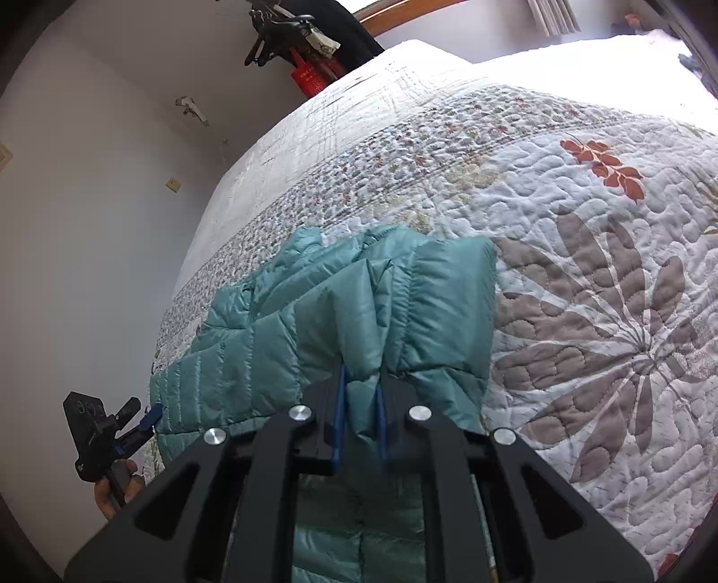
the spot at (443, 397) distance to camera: 4.7 inches.
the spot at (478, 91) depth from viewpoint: 11.7 inches.
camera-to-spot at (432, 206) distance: 9.8 inches.
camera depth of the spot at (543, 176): 7.4 inches.
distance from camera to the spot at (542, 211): 7.0 inches.
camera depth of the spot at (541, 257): 6.6 inches.
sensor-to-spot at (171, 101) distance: 47.9 inches.
